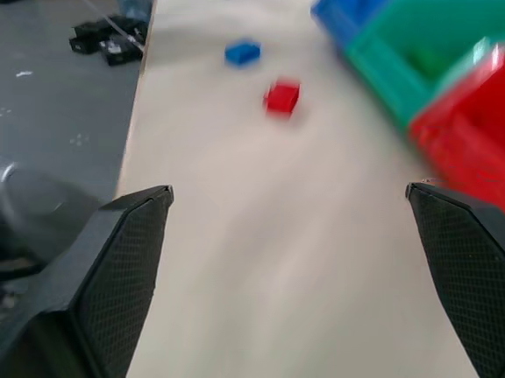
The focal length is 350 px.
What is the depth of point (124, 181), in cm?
21.5
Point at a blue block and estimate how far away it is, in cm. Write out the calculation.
Location: (244, 52)
Edge pixels: (226, 59), (260, 45)
Size in the image = sqrt((260 - 226)**2 + (59 - 45)**2) = 37 px
Actual size ~ 3.7 cm
Depth = focal length * actual size / size in the image = 350 * 3.7 / 37 = 35.0 cm
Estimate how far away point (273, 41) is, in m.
0.391
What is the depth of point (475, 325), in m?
0.070
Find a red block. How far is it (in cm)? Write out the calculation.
Location: (281, 98)
Edge pixels: (266, 94), (297, 99)
Size in the image = sqrt((297 - 266)**2 + (99 - 94)**2) = 31 px
Actual size ~ 2.5 cm
Depth = focal length * actual size / size in the image = 350 * 2.5 / 31 = 28.2 cm
